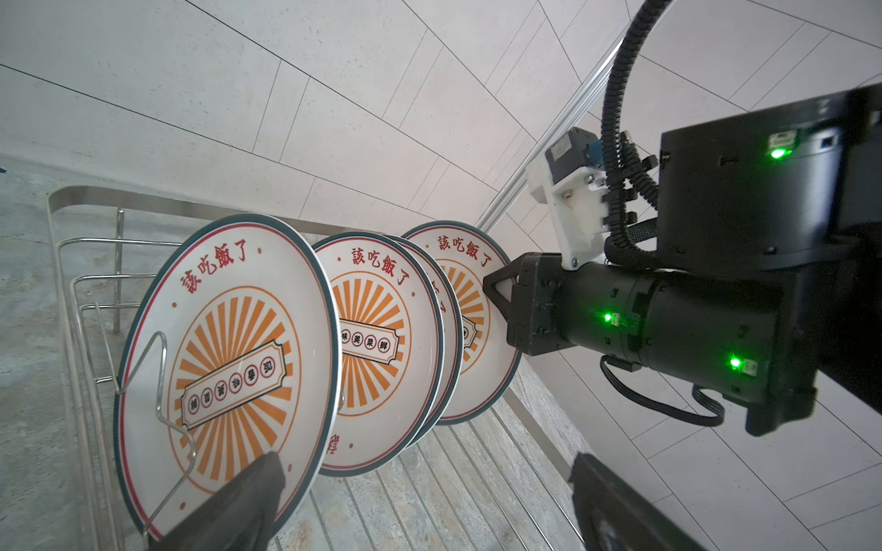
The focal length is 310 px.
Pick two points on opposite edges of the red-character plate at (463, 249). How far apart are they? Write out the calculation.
Actual size ≈ 17.9 cm
Edges: (451, 221), (486, 409)
Apparent size = sqrt((486 - 451)^2 + (409 - 221)^2) = 191 px
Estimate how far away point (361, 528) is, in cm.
26.3
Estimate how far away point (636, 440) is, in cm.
60.7
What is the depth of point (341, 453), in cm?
23.6
